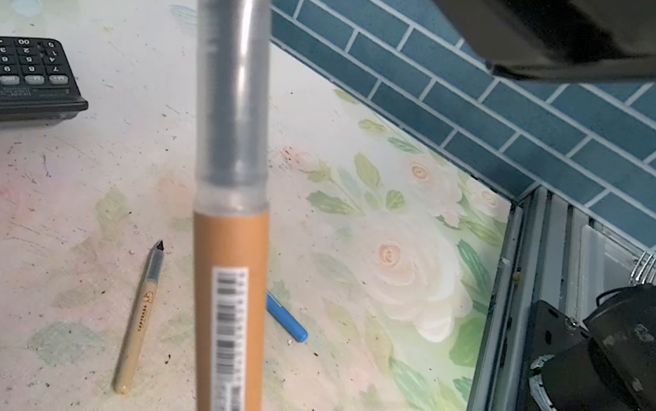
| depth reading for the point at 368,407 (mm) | 376 |
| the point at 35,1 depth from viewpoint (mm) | 486 |
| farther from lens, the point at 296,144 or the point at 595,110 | point at 595,110 |
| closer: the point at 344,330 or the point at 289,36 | point at 344,330 |
